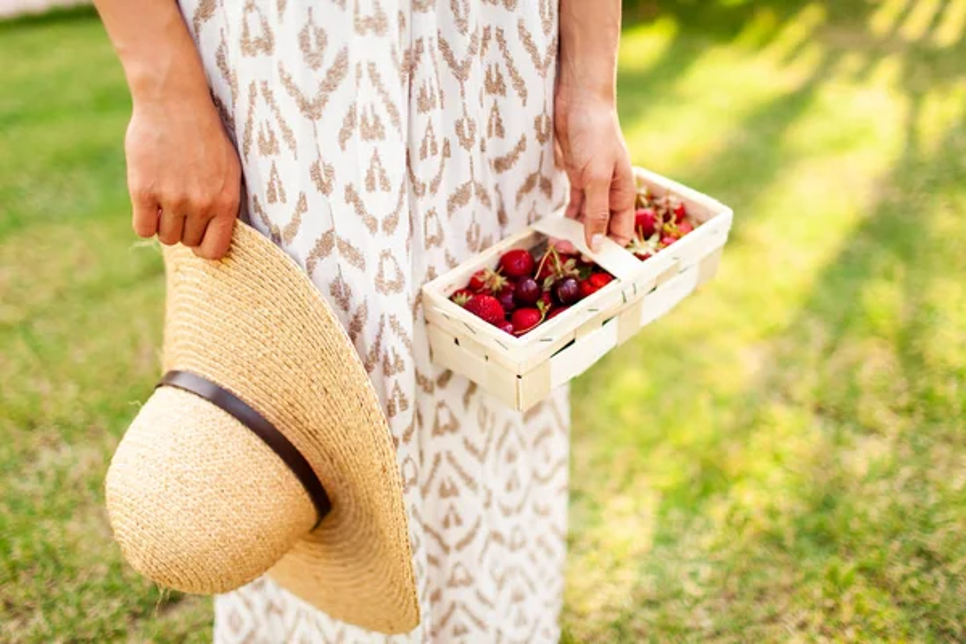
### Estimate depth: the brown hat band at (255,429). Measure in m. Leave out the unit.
0.970

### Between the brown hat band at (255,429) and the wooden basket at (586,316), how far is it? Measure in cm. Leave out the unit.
25.9

